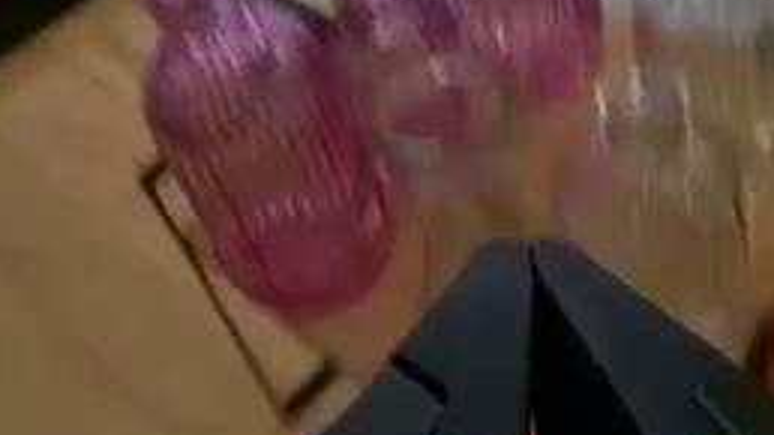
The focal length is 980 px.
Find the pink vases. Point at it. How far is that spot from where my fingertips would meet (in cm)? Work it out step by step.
Where the fingertips would meet: at (534, 275), depth ≈ 10.9 cm
Pink vases: at (271, 154), depth ≈ 30.4 cm
Ahead = object depth - fingertip depth = 30.4 - 10.9 = 19.5 cm
Right of the fingertips ≈ -6.3 cm
Down from the fingertips ≈ -0.4 cm
Total distance = √(ahead² + right² + down²) = √(19.5² + (-6.3)² + (-0.4)²) = 20.5 cm
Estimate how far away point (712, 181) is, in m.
0.300
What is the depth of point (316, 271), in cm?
33.4
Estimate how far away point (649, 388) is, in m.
0.069
